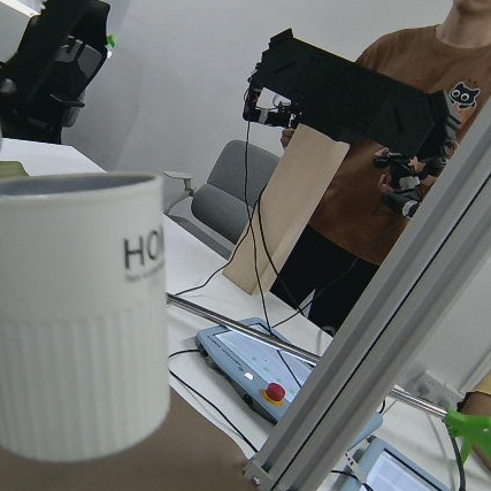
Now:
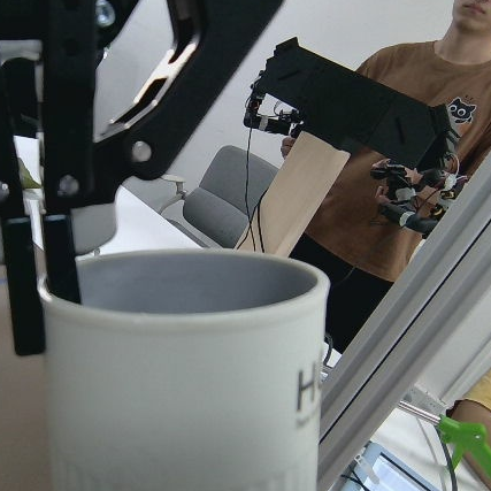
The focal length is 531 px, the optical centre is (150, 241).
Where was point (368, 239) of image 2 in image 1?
[374, 230]
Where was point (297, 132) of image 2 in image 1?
[295, 124]
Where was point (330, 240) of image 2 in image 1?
[335, 232]
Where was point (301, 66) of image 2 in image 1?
[296, 57]
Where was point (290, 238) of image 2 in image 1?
[292, 231]
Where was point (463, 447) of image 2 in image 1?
[472, 441]
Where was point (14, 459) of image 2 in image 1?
out of view
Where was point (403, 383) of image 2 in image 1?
[384, 379]
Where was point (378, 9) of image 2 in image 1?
out of view
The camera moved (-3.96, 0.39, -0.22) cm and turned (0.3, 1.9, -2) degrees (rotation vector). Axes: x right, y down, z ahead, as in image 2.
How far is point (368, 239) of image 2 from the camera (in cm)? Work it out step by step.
Same point in image 1: (374, 230)
Lens distortion: small
With the camera's turn undone = (374, 230) rotated by (-0.3, -1.9, 2) degrees = (354, 240)
Shift in x = 354 - 368 = -14 px
Pixels from centre = 354 - 150 = 204 px
Depth = (focal length × move right - pixels from centre × move ahead) / shift = (531 × (-3.96) - 204 × (-0.22)) / (-14) = (-2102.76 - (-44.88)) / (-14) = -2057.88 / (-14) = 147.0 cm
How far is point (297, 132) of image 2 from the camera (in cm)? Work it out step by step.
Same point in image 1: (295, 124)
Lens distortion: small
With the camera's turn undone = (295, 124) rotated by (-0.3, -1.9, 2) degrees = (280, 133)
Shift in x = 280 - 297 = -17 px
Pixels from centre = 280 - 150 = 130 px
Depth = (focal length × move right - pixels from centre × move ahead) / shift = (531 × (-3.96) - 130 × (-0.22)) / (-17) = (-2102.76 - (-28.6)) / (-17) = -2074.16 / (-17) = 122.0 cm
